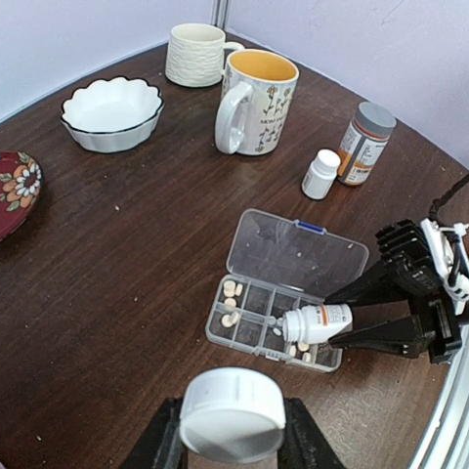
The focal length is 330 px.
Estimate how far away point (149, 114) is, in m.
0.418
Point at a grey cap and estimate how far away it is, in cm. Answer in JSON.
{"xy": [372, 116], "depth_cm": 34.4}
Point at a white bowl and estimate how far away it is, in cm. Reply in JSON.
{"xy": [109, 116], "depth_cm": 42.7}
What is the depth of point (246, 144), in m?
0.406
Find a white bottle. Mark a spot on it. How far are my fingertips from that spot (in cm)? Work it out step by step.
Where the fingertips would meet: pixel (232, 415), depth: about 9.3 cm
White bottle: pixel (319, 180), depth: about 37.7 cm
Forward = object depth - fingertip depth = 37.7 - 9.3 = 28.4 cm
Right of the fingertips: about 10.6 cm
Down from the fingertips: about -12.9 cm
Straight-line distance = sqrt(forward^2 + right^2 + down^2) = sqrt(28.4^2 + 10.6^2 + (-12.9)^2) = 32.9 cm
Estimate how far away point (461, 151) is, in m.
0.563
